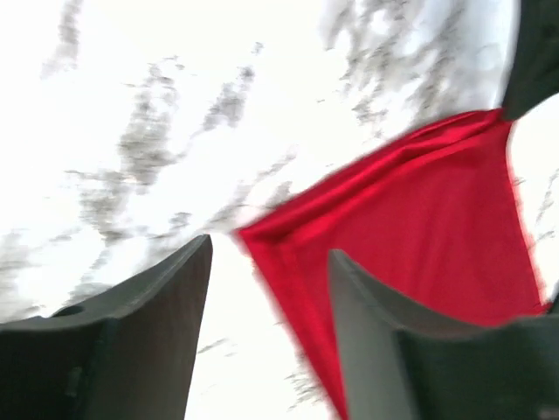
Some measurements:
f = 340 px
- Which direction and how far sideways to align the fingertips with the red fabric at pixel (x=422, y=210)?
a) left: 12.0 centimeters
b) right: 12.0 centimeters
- b) right: 12.0 centimeters
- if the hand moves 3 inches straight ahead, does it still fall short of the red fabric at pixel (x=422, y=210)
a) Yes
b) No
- a) Yes
